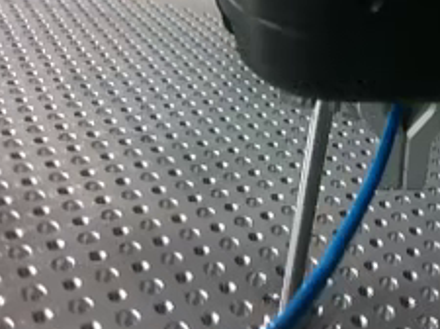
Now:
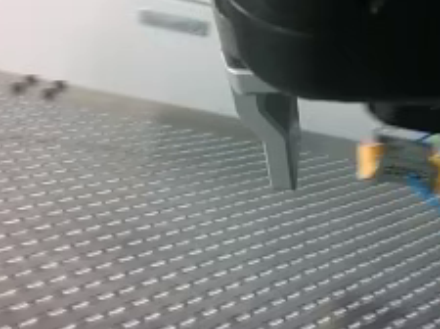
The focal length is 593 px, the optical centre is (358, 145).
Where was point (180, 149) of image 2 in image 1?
[176, 22]
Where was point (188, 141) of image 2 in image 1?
[187, 18]
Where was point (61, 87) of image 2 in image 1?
out of view
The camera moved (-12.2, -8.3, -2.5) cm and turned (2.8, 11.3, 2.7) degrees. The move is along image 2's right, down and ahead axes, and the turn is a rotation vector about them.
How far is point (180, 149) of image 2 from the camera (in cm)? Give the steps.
Match in image 1: (176, 22)
Lens distortion: small
Corrected for the turn = (176, 22) rotated by (-2.8, -11.3, -2.7) degrees = (35, 55)
Parallax in x = 35 − 180 = -145 px
Pixels from centre = 35 − 358 = -323 px
Depth = (focal length × move right − pixels from centre × move ahead) ÷ parallax = (593 × (-12.2) − (-323) × (-2.5)) ÷ (-145) = (-7234.6 − 807.5) ÷ (-145) = -8042.1 ÷ (-145) = 55.5 cm
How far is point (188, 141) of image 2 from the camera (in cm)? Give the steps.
Match in image 1: (187, 18)
Lens distortion: small
Corrected for the turn = (187, 18) rotated by (-2.8, -11.3, -2.7) degrees = (47, 51)
Parallax in x = 47 − 188 = -141 px
Pixels from centre = 47 − 358 = -311 px
Depth = (focal length × move right − pixels from centre × move ahead) ÷ parallax = (593 × (-12.2) − (-311) × (-2.5)) ÷ (-141) = (-7234.6 − 777.5) ÷ (-141) = -8012.1 ÷ (-141) = 56.8 cm
